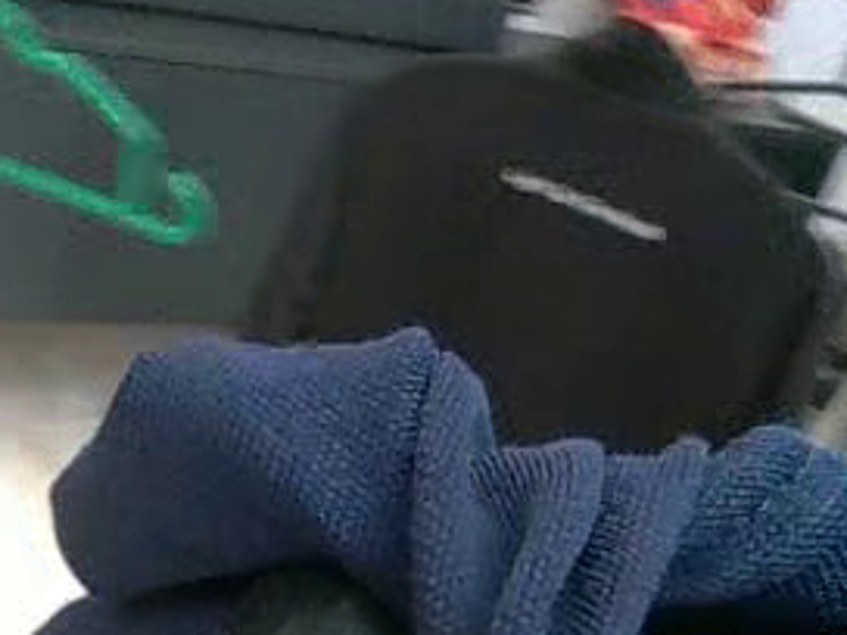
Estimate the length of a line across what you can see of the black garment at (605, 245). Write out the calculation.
Physical span ≈ 36.1 cm
Edge pixels: (339, 137), (818, 332)
Span in the image = √((818 - 339)² + (332 - 137)²) = 517 px
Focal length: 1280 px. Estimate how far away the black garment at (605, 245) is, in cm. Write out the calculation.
Distance = focal length × physical span / span in the image = 1280 × 36.1 / 517 = 89.4 cm
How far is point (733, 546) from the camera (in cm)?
8.5
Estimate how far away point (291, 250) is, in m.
0.978
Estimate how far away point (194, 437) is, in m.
0.096
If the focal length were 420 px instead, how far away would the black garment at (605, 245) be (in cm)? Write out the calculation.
Distance = focal length × physical span / span in the image = 420 × 36.1 / 517 = 29.3 cm
